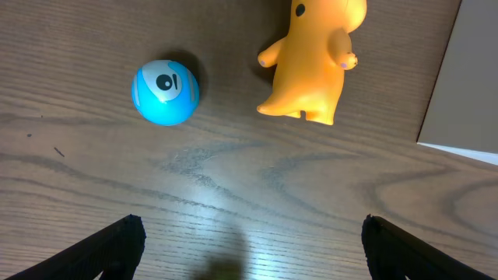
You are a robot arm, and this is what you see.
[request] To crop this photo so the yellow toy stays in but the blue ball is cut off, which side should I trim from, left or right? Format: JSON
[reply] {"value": "left"}
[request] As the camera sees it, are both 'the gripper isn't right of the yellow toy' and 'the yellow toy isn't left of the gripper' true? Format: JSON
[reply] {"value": "yes"}
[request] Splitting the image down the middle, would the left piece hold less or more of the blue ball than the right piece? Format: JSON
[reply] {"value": "more"}
